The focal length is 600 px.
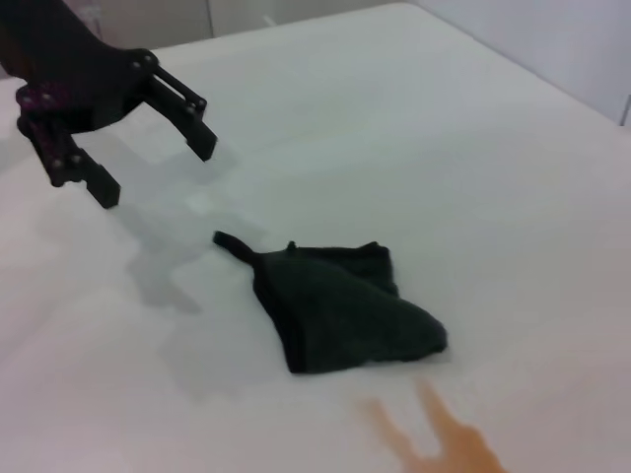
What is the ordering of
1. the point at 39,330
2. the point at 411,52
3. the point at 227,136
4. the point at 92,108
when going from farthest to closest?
1. the point at 411,52
2. the point at 227,136
3. the point at 39,330
4. the point at 92,108

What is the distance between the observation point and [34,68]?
32.2 centimetres

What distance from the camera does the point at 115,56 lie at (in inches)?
13.41

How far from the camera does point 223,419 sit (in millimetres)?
331

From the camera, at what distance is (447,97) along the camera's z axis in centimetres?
61.9

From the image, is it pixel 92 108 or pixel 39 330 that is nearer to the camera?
pixel 92 108

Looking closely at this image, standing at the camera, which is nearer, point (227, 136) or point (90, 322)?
point (90, 322)

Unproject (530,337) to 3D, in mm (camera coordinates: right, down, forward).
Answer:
(131, 62, 376)

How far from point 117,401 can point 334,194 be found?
0.236 m

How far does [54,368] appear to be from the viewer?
359 millimetres

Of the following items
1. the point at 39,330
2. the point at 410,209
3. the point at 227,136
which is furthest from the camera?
the point at 227,136

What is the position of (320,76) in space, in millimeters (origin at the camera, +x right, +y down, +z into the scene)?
(-1, -178, 656)

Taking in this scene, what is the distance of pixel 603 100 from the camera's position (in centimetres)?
57.5

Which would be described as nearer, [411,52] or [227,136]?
[227,136]

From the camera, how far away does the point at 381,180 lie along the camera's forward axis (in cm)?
50.7

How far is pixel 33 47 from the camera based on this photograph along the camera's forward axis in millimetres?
323

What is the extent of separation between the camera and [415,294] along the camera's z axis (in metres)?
0.404

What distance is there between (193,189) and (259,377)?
205mm

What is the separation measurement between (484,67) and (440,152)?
0.605 ft

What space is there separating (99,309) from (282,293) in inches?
4.85

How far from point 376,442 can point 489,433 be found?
0.062m

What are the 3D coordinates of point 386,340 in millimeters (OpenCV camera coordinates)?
(39, 61, 354)

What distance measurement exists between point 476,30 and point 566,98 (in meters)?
0.162
